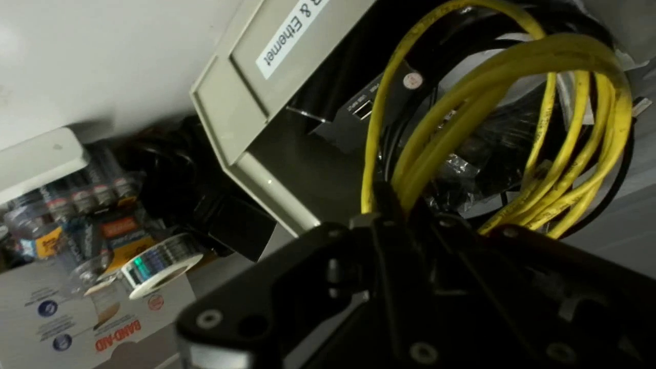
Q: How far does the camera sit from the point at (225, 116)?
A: about 22.7 cm
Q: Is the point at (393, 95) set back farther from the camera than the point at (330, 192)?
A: no
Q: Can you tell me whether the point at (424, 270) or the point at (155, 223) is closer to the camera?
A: the point at (424, 270)
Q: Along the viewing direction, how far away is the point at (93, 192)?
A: about 27.7 cm
